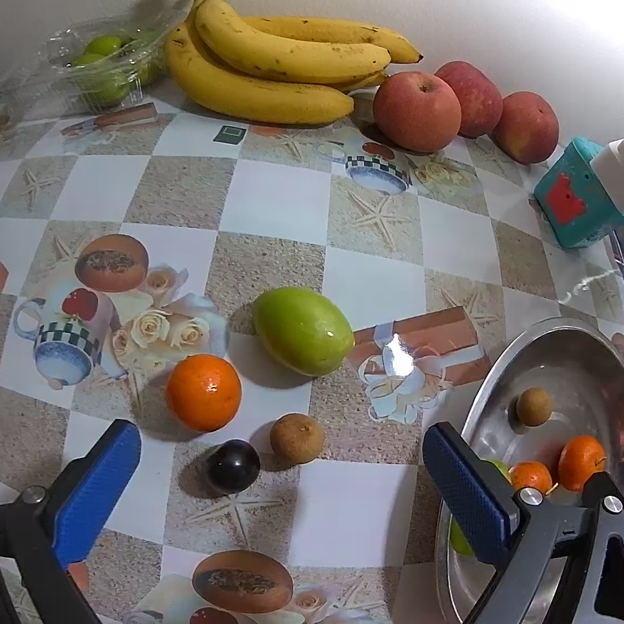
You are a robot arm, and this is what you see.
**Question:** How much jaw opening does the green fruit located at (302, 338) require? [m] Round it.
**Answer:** 0.05 m.

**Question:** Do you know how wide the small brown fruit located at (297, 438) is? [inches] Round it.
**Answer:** 1 in.

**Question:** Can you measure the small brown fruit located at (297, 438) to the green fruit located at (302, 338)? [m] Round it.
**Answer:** 0.05 m.

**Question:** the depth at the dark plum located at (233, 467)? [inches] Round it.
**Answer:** 6 in.

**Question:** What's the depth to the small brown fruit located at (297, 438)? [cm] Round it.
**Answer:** 15 cm.

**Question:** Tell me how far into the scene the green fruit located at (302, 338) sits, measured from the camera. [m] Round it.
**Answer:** 0.15 m.

